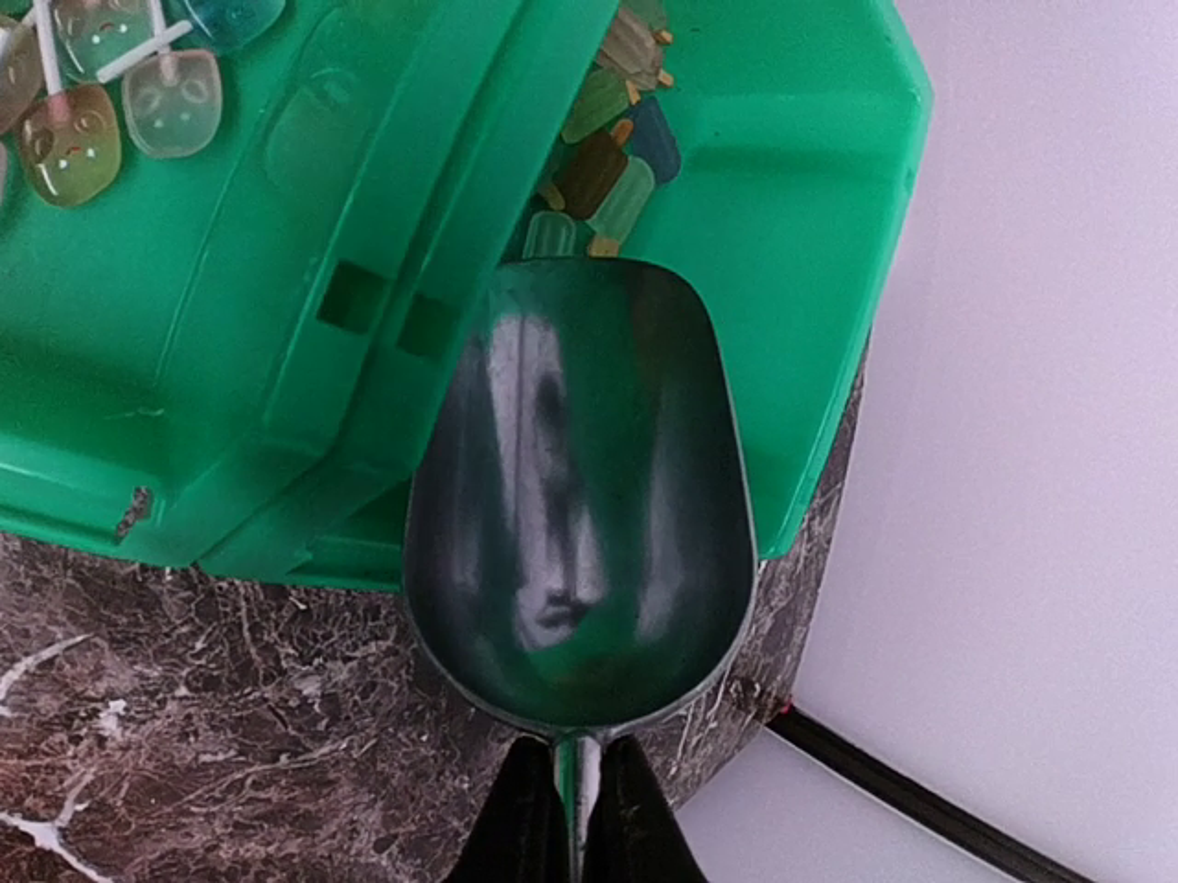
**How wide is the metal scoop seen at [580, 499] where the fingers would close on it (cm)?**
I'd estimate 5.5 cm.

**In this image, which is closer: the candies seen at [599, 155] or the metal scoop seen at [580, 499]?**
The metal scoop is closer.

